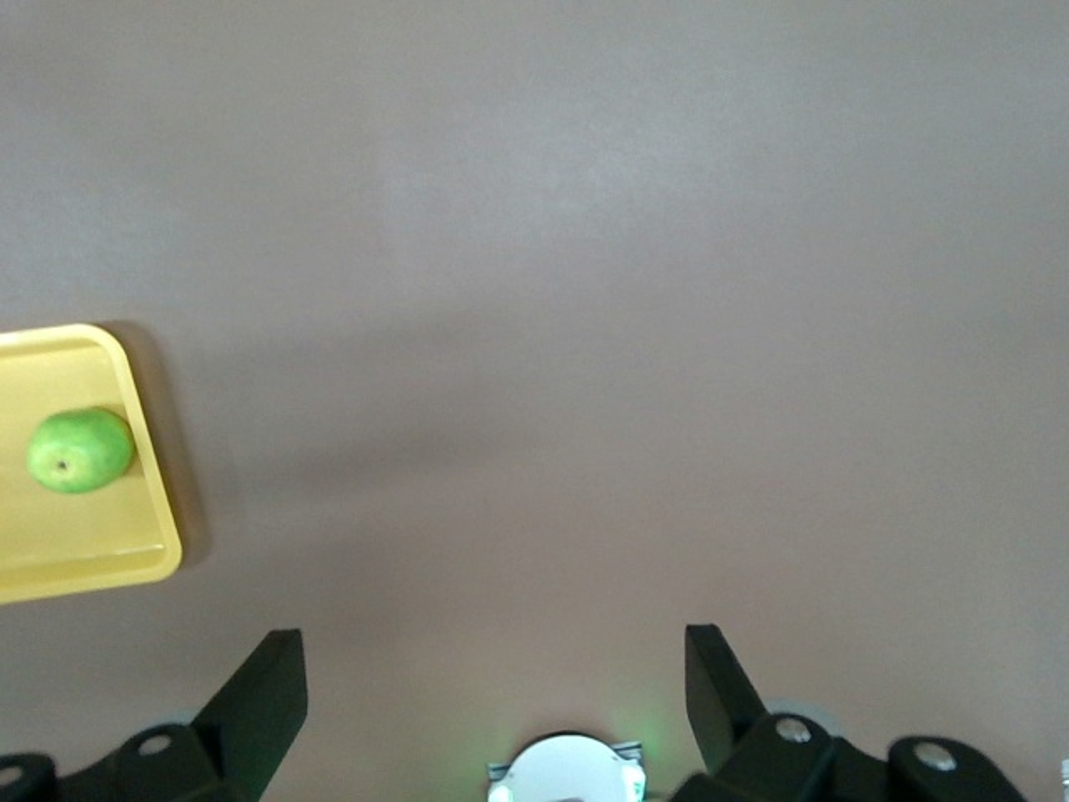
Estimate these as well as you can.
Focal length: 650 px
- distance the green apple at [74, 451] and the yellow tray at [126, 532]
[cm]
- 13.1cm
